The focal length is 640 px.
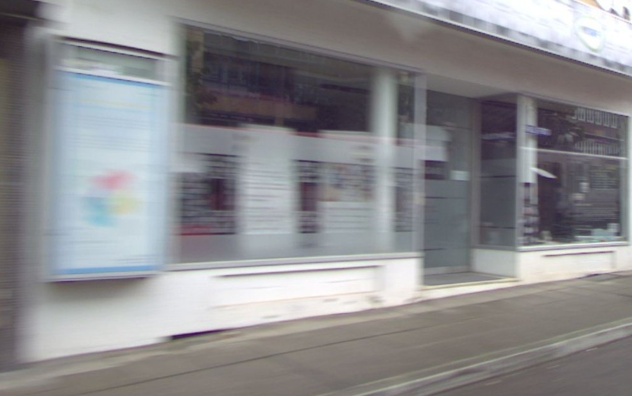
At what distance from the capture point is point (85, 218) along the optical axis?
5.26 meters

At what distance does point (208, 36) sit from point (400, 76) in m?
2.58

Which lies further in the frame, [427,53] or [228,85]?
[427,53]

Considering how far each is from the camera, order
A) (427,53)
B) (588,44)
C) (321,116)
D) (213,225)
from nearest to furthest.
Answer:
(213,225) < (427,53) < (588,44) < (321,116)

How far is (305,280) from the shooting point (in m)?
6.72

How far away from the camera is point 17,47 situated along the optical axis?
5040 millimetres

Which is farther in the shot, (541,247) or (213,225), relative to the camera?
(541,247)

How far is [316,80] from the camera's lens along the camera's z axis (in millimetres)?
10071

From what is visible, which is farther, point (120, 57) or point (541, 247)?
point (541, 247)

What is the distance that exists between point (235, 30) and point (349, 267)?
8.76ft

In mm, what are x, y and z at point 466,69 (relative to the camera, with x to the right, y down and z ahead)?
(1941, -1590, 8006)

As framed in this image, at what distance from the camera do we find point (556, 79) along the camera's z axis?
9.16 meters

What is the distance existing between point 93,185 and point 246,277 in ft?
5.59

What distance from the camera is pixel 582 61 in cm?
929

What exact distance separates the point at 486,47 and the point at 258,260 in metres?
4.22

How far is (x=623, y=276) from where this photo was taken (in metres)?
9.31

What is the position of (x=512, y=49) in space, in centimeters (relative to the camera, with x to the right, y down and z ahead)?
(274, -198, 856)

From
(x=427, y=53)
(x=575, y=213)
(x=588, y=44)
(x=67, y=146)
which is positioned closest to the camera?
(x=67, y=146)

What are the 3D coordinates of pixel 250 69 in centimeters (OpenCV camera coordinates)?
(-65, -126, 662)

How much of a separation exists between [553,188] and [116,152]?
862 centimetres

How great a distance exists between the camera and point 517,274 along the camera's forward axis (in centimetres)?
866

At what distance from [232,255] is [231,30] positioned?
2057mm

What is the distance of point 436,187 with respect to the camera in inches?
354
